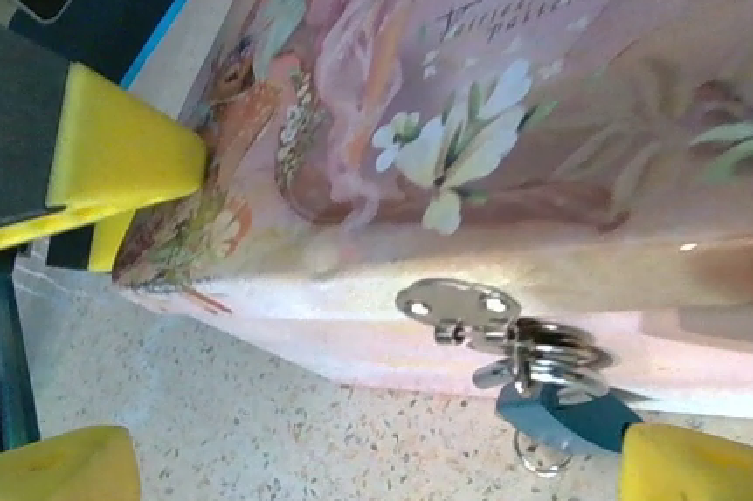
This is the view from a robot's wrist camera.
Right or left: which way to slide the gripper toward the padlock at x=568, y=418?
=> Right
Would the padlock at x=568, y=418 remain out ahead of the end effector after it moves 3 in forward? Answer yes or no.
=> No
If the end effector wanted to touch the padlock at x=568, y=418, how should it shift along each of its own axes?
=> Right: 1.6 in, then down: 1.1 in, then forward: 1.5 in
